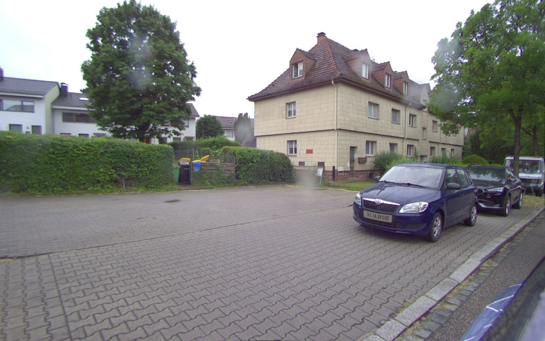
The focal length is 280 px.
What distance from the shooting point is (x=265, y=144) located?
2250cm

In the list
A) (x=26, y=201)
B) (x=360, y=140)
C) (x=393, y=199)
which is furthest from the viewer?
(x=360, y=140)

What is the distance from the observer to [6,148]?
9181mm

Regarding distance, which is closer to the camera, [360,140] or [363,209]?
[363,209]

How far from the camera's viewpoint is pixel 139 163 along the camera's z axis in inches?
474

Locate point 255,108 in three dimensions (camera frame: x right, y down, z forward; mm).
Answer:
(-1101, -4594, 23093)

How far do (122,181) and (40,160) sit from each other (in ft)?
9.14

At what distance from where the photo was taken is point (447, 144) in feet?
106

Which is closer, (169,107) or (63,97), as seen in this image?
(169,107)

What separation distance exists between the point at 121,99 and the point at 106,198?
19802 millimetres

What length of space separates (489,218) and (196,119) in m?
50.4

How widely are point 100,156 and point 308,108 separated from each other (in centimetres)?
1266

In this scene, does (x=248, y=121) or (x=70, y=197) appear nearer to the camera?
(x=70, y=197)

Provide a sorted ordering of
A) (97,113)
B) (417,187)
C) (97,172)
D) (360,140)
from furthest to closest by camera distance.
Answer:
(97,113) → (360,140) → (97,172) → (417,187)

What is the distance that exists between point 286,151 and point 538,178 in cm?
1454

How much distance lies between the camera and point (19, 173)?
9401mm

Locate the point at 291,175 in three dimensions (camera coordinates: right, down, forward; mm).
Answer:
(1445, 501, 18381)

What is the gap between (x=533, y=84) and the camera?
1045cm

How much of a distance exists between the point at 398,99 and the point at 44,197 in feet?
75.9

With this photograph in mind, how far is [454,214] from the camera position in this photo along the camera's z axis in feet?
19.2

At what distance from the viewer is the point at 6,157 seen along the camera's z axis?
9.16m

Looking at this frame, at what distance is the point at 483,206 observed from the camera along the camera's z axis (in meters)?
8.57

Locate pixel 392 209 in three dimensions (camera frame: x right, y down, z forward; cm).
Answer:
(230, 76, 527)
